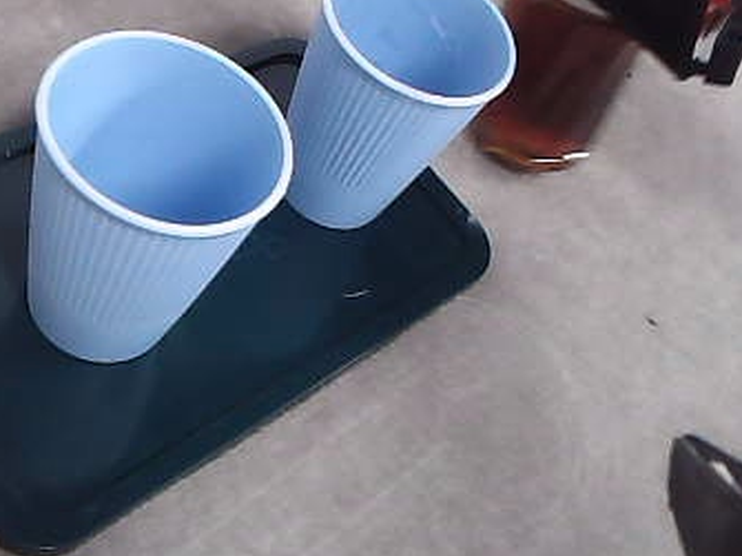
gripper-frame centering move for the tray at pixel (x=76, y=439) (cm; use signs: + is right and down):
[-9.1, 12.9]
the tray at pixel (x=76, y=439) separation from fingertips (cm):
26.4
